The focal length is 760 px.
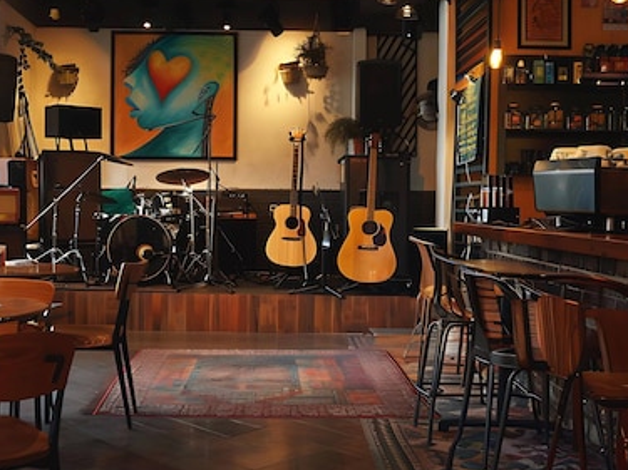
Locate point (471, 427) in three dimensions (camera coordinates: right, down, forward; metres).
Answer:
(0.79, 0.98, 3.98)

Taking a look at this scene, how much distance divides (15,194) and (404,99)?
557cm

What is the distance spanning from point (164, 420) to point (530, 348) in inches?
85.3

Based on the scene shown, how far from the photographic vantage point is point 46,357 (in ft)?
7.04

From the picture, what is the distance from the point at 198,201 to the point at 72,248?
1544 mm

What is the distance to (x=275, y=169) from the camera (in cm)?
973

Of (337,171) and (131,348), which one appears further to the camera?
(337,171)

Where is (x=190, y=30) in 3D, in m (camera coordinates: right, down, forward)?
(-1.59, -2.62, 9.53)

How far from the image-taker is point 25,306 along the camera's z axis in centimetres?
295

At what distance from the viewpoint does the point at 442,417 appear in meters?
4.27

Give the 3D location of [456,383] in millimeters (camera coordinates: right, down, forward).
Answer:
(916, 967, 5055)

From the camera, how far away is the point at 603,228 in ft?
12.6

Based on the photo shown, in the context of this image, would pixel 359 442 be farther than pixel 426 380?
No

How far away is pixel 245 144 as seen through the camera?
381 inches

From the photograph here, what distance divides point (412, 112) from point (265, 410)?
20.5 ft

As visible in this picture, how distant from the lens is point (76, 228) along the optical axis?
24.8 ft

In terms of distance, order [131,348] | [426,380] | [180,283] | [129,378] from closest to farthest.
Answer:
1. [129,378]
2. [426,380]
3. [131,348]
4. [180,283]

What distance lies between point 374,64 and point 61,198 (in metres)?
3.73

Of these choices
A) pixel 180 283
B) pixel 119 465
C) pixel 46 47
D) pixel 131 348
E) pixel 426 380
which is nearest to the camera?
pixel 119 465

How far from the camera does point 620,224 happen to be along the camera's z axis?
3.92 m

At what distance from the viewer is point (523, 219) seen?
21.9 ft

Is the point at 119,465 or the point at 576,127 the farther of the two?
the point at 576,127

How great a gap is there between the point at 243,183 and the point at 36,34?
3.25m
